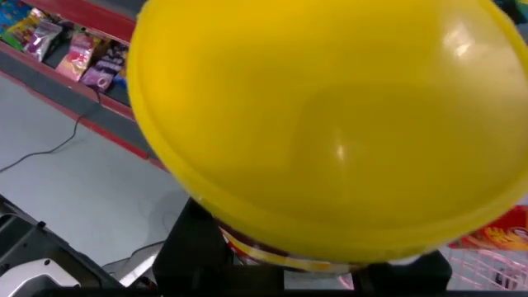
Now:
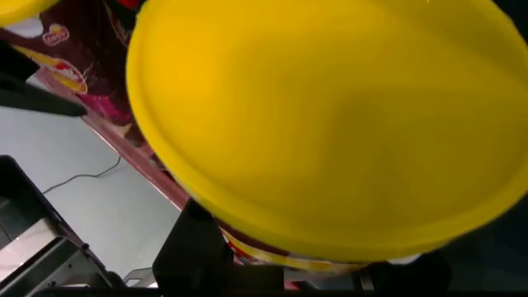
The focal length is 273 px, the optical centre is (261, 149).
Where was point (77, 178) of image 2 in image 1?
[30, 157]
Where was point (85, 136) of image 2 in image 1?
[31, 113]
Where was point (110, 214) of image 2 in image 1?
[73, 186]
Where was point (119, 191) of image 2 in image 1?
[79, 162]
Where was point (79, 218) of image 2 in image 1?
[38, 195]
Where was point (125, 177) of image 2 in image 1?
[84, 148]
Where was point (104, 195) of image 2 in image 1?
[63, 168]
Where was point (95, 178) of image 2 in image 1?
[49, 154]
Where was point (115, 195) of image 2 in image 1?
[75, 166]
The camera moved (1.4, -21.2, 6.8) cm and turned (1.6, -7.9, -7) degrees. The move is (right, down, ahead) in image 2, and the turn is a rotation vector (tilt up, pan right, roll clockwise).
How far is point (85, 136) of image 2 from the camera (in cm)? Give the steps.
In image 1: (31, 113)
Lens distortion: small
With the camera's turn undone = (31, 113) rotated by (-1.6, 7.9, 7) degrees = (95, 101)
Disparity in y = 101 - 136 = -35 px
Pixels from centre = 101 - 149 = -48 px
Depth = (focal length · move down - pixels from centre · move ahead) / disparity = (273 · (-21.2) - (-48) · 6.8) / (-35) = (-5787.6 - (-326.4)) / (-35) = -5461.2 / (-35) = 156.0 cm
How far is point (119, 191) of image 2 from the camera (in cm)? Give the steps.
In image 1: (79, 162)
Lens distortion: small
With the camera's turn undone = (79, 162) rotated by (-1.6, 7.9, 7) degrees = (128, 150)
Disparity in y = 150 - 191 = -41 px
Pixels from centre = 150 - 149 = 1 px
Depth = (focal length · move down - pixels from centre · move ahead) / disparity = (273 · (-21.2) - 1 · 6.8) / (-41) = (-5787.6 - 6.8) / (-41) = -5794.4 / (-41) = 141.3 cm
